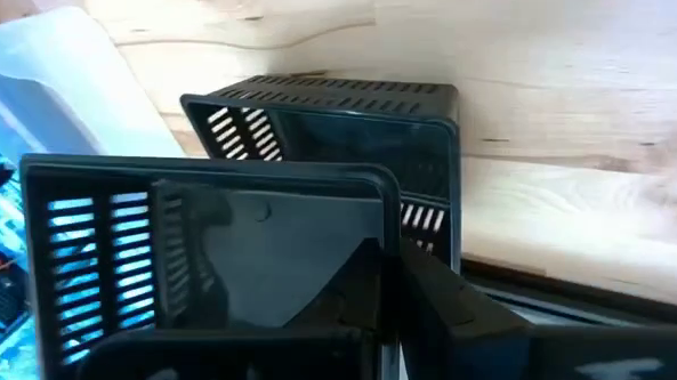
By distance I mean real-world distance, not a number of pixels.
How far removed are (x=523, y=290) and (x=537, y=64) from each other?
0.154 m

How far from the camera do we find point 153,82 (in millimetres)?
307

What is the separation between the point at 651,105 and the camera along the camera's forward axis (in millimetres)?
150

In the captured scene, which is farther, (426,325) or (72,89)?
(72,89)

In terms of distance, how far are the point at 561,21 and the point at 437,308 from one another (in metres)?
0.141

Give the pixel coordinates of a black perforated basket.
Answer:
(210, 256)

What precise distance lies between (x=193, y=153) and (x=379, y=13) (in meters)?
0.240

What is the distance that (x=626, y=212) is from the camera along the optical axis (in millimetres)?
187

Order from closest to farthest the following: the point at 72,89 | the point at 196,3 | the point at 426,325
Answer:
the point at 426,325 < the point at 196,3 < the point at 72,89

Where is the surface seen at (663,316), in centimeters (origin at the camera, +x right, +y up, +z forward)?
(19.4, -7.6, 21.3)

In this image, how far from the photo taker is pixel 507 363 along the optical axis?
39 mm

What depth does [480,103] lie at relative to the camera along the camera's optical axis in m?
0.185

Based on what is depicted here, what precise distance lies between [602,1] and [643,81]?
0.125 feet

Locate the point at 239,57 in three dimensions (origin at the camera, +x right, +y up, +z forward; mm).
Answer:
(-65, 87, 243)

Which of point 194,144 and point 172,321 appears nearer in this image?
point 172,321

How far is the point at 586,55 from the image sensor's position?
15.0 centimetres

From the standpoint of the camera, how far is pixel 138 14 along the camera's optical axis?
10.25 inches

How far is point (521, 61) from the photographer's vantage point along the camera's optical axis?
0.163 metres
